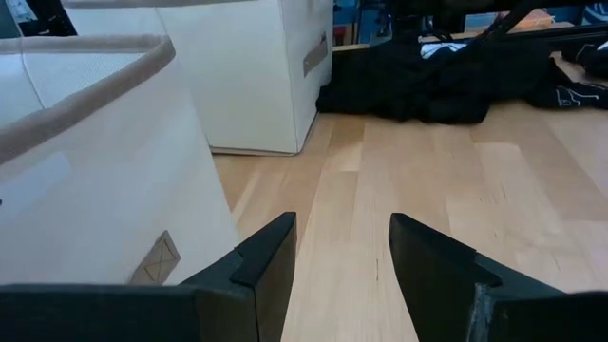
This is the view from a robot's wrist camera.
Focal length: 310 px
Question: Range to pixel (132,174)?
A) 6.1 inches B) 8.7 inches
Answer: A

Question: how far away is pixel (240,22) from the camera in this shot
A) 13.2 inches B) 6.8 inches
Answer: A

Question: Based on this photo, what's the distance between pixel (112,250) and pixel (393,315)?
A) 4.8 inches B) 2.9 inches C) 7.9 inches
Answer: C

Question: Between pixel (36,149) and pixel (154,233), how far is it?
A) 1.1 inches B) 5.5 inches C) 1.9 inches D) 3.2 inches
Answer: D

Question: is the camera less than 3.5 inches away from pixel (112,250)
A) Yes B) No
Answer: B

